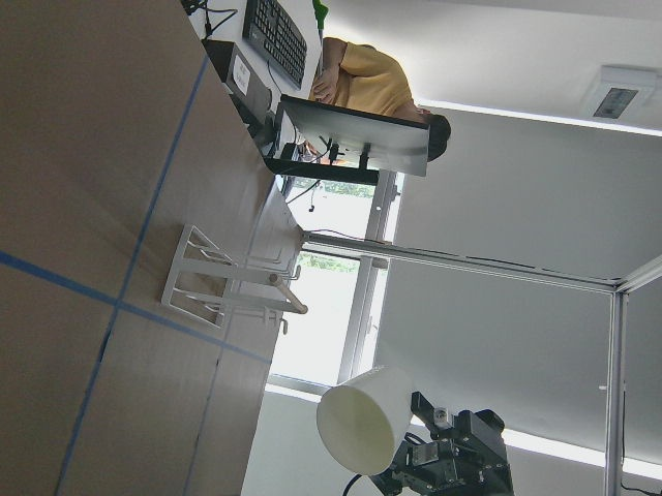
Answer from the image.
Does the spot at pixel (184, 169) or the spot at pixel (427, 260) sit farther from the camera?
spot at pixel (427, 260)
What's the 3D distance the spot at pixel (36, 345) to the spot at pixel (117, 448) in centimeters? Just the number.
25.8
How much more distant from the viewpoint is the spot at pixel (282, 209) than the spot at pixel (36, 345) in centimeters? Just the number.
74.4
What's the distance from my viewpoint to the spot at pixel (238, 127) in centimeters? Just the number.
90.4
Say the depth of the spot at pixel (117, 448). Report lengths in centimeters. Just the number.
68.6
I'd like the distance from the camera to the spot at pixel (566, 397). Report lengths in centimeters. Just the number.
235.4
